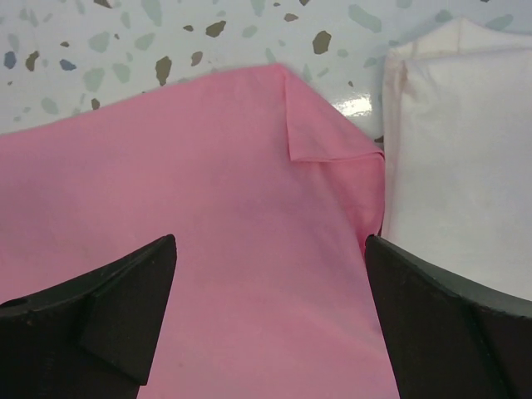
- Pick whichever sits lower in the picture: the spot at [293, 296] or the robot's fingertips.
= the spot at [293, 296]
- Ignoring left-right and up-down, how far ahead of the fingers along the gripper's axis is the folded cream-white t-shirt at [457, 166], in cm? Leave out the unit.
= 9.0
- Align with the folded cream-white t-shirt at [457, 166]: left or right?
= right
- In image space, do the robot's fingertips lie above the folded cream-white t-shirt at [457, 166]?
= no
